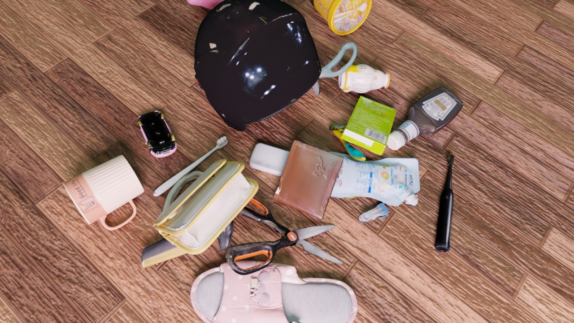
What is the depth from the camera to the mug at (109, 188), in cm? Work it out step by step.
Edges: (78, 211), (139, 180)
Actual span across the line of sight ≈ 12.0 cm
Span in pixels = √((139 − 78)² + (211 − 180)²) = 68 px
Focal length ≈ 410 px
Depth = focal length × actual span / span in pixels = 410 × 12.0 / 68 = 72.4 cm
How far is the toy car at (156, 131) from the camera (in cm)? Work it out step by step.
Edges: (148, 112), (166, 156)
Actual span across the line of sight ≈ 9.4 cm
Span in pixels = √((166 − 148)² + (156 − 112)²) = 48 px
Depth = focal length × actual span / span in pixels = 410 × 9.4 / 48 = 80.3 cm
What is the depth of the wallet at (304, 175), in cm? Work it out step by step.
Edges: (319, 148), (297, 210)
Actual span across the line of sight ≈ 12.1 cm
Span in pixels = √((319 − 297)² + (210 − 148)²) = 66 px
Depth = focal length × actual span / span in pixels = 410 × 12.1 / 66 = 75.2 cm
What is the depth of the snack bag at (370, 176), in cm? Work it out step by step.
Edges: (336, 180), (420, 186)
Actual span across the line of sight ≈ 16.3 cm
Span in pixels = √((420 − 336)² + (186 − 180)²) = 84 px
Depth = focal length × actual span / span in pixels = 410 × 16.3 / 84 = 79.6 cm
